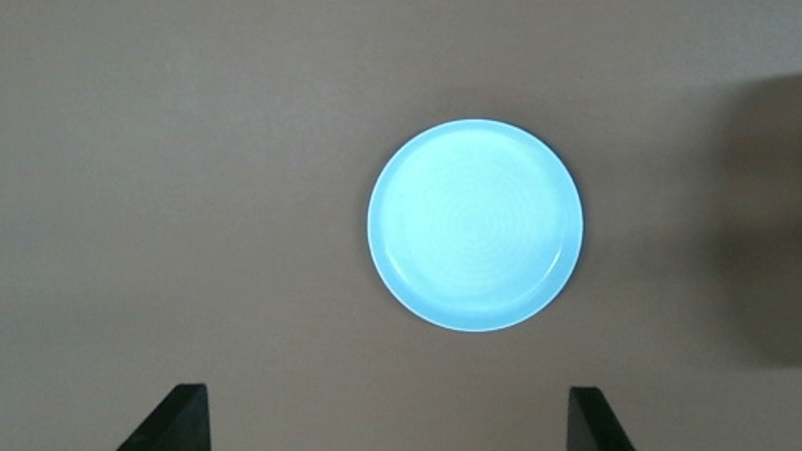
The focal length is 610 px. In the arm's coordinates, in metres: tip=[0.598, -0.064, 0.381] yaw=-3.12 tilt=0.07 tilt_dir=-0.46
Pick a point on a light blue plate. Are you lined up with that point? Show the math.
Light blue plate: pixel (475, 208)
Spot straight below the gripper: (441, 236)
Offset right in the image: about 0.031 m
Offset up in the image: about 0.024 m
Image right, in the arm's axes = (cos(yaw), sin(yaw)) = (cos(-3.12), sin(-3.12)) = (-1.000, -0.022)
Image up, in the arm's axes = (-sin(yaw), cos(yaw)) = (0.022, -1.000)
Move = offset right * image right + offset up * image up = 0.031 * (-1.000, -0.022) + 0.024 * (0.022, -1.000) = (-0.030, -0.025) m
Target = tip + move = (0.598, -0.064) + (-0.030, -0.025) = (0.568, -0.089) m
Length of the move = sqrt((-0.030)^2 + (-0.025)^2) = 0.039 m
Lined up (within 0.02 m)? 0.039 >= 0.02, so no
